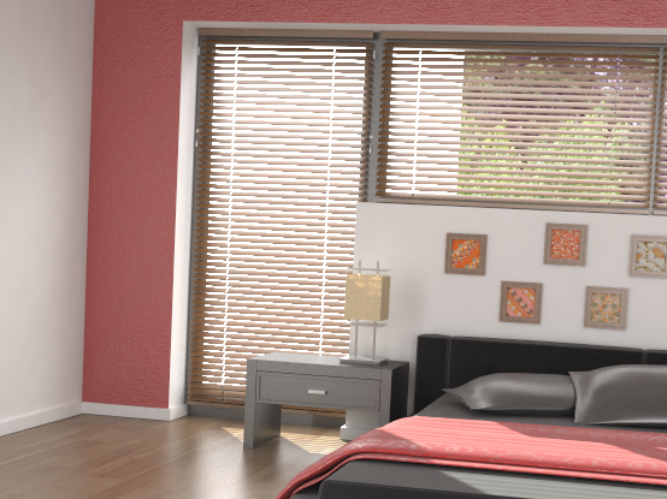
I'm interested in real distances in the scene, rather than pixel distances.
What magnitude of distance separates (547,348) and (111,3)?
2930 millimetres

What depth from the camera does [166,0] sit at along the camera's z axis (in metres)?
5.76

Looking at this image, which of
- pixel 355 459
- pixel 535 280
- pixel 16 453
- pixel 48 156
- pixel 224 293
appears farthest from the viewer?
pixel 224 293

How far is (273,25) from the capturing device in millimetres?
5695

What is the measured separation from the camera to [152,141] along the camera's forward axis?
19.0 feet

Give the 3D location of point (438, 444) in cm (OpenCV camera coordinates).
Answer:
(33, 62, 335)

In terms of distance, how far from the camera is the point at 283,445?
515cm

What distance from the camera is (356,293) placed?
5.06 meters

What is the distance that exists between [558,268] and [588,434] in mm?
1454

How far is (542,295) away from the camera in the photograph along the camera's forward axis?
512 centimetres

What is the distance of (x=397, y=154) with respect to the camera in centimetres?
560

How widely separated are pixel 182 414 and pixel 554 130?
8.22ft

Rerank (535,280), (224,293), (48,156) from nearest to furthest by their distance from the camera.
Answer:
1. (535,280)
2. (48,156)
3. (224,293)

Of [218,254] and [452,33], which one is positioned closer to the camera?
[452,33]

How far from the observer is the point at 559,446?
341cm

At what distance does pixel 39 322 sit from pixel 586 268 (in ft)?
8.91

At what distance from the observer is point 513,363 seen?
16.3 ft

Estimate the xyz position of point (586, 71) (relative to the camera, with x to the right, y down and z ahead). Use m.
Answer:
(1.27, -0.89, 5.33)

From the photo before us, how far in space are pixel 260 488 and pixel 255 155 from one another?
215 centimetres

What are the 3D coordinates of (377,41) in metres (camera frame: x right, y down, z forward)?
(0.23, -1.09, 5.67)

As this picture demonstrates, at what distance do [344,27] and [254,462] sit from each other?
7.53 ft

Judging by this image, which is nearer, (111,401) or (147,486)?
(147,486)

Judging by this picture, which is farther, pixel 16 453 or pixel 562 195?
pixel 562 195
